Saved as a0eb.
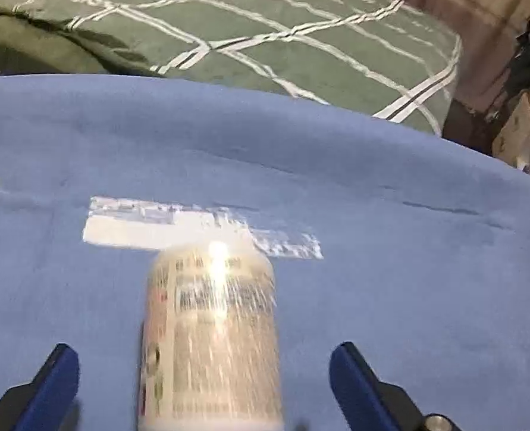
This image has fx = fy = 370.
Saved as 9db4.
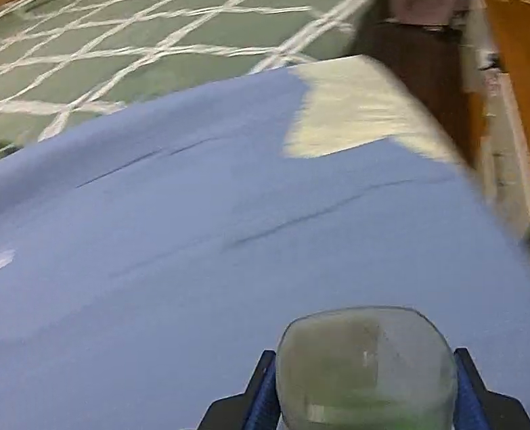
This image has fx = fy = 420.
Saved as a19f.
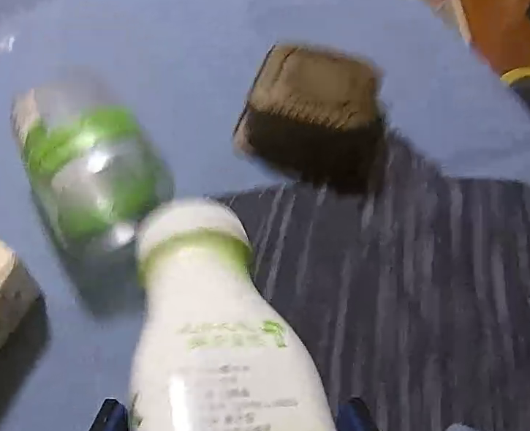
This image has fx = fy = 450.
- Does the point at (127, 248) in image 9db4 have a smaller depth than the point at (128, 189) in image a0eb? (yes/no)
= no
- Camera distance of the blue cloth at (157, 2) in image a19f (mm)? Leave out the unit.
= 293
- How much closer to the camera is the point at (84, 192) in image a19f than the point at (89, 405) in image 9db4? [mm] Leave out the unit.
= 30
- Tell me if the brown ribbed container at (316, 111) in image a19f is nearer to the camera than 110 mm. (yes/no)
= no
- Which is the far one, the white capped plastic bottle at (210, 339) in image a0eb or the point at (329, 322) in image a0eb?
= point at (329, 322) in image a0eb
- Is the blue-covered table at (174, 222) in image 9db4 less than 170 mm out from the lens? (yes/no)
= no
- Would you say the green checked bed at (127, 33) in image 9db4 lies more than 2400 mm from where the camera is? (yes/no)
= no
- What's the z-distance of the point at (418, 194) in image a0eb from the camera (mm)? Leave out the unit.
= 196
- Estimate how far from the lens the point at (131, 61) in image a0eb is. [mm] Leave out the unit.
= 594
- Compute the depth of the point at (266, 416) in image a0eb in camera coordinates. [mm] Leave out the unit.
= 82
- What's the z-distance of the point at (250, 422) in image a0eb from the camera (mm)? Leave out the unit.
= 78
